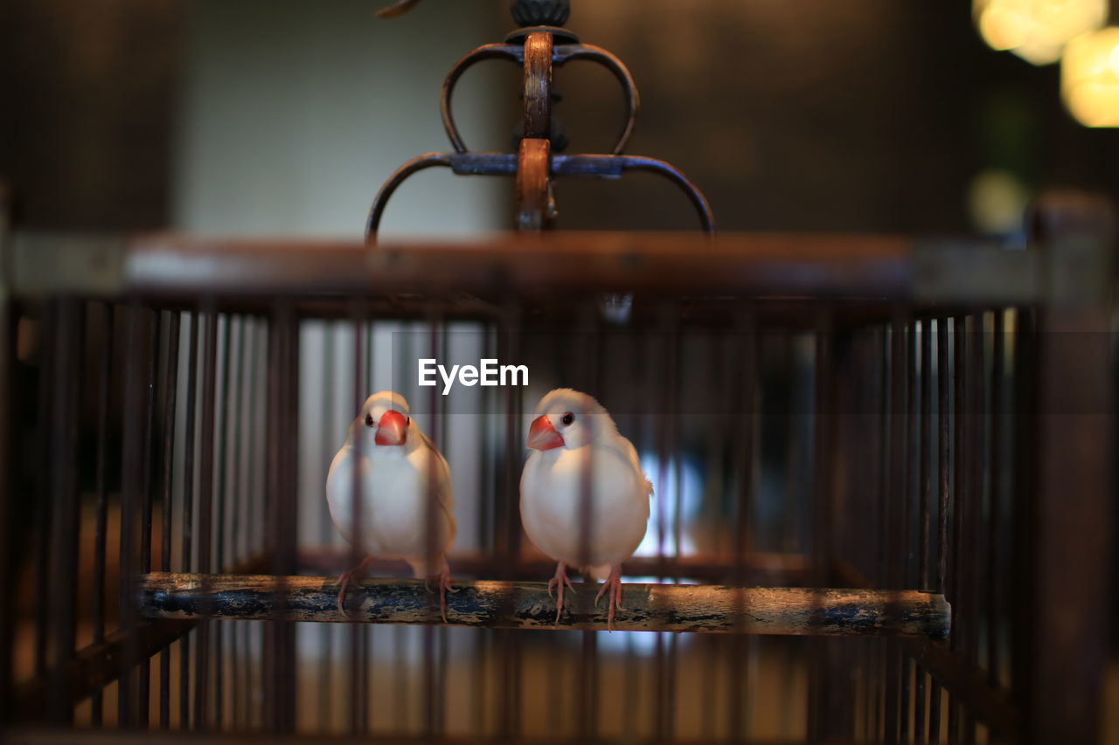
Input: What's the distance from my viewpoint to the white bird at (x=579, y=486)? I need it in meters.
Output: 0.407 meters, roughly.
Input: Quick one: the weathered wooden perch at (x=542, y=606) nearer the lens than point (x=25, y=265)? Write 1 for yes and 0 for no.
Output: 0
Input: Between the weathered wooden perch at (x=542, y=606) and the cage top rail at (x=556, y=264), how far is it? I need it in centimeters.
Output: About 16.6 centimeters.
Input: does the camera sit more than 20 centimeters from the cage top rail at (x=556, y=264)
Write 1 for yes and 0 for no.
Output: 1
